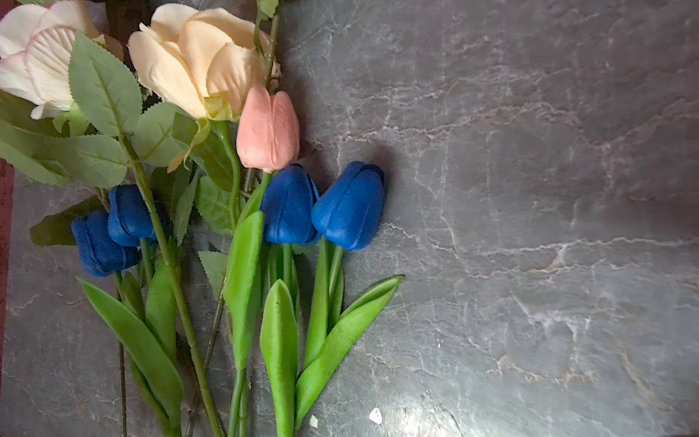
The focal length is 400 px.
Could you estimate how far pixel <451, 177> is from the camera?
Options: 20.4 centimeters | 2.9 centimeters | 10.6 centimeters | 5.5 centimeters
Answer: 20.4 centimeters
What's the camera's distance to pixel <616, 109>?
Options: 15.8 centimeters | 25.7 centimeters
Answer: 15.8 centimeters
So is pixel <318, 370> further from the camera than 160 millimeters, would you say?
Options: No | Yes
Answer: Yes
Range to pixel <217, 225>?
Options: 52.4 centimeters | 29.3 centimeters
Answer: 29.3 centimeters
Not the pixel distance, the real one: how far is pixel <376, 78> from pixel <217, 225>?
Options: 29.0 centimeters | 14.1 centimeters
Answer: 14.1 centimeters
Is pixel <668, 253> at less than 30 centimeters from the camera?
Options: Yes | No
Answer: Yes
